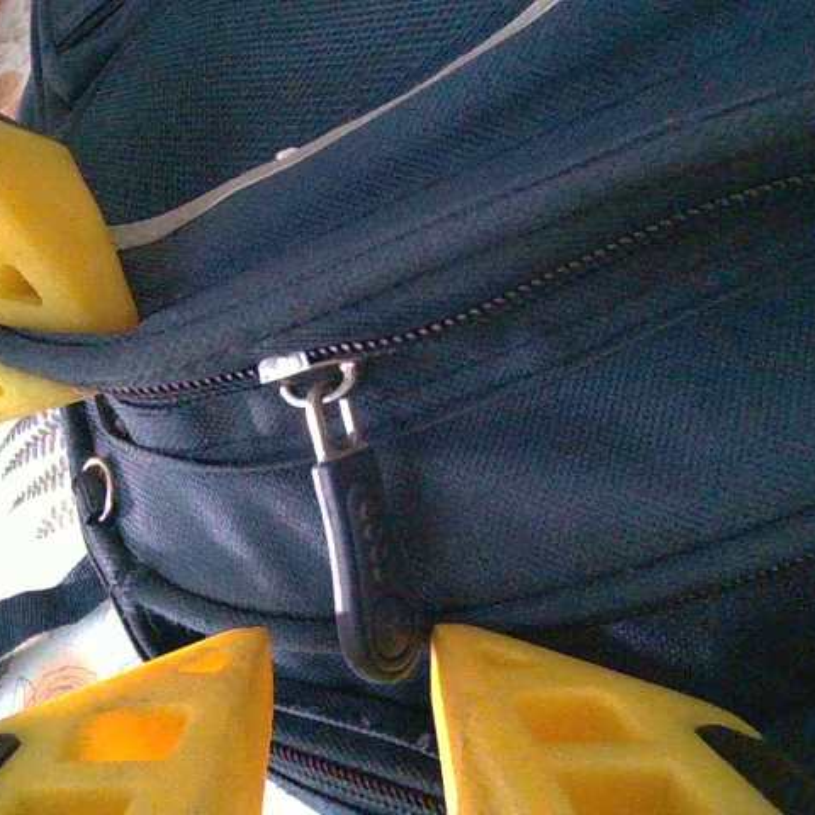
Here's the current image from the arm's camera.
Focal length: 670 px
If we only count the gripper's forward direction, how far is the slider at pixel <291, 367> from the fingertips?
7 mm
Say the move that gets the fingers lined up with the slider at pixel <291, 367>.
left 8 mm, up 41 mm
